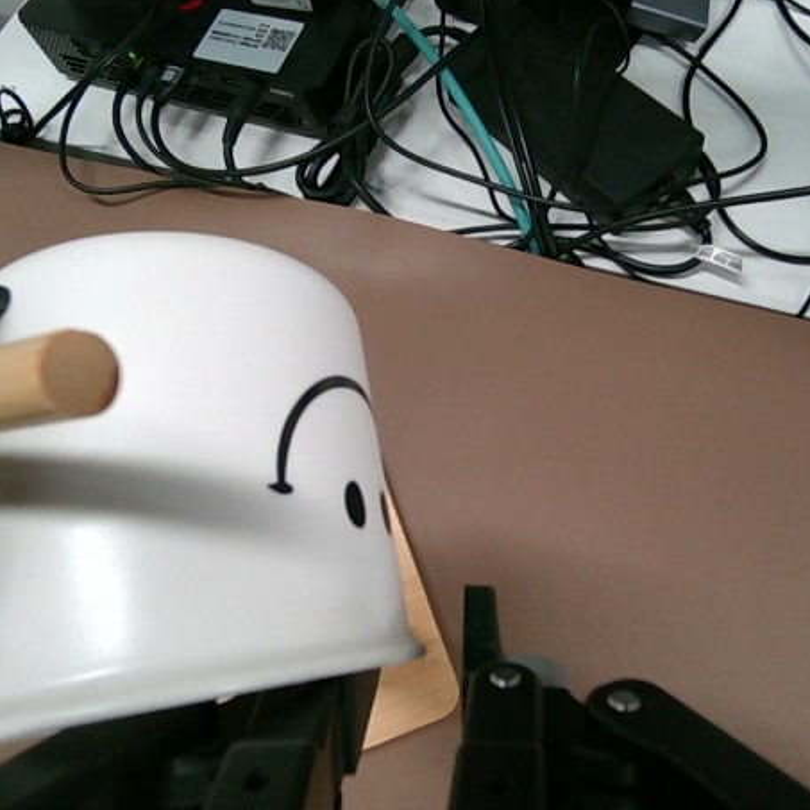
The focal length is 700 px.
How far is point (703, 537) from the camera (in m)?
0.383
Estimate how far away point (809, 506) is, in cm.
38.4
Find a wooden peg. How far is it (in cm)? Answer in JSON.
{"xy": [9, 387], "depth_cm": 7.2}
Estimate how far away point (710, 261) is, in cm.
44.3
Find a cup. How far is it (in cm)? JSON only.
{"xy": [154, 490], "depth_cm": 10.6}
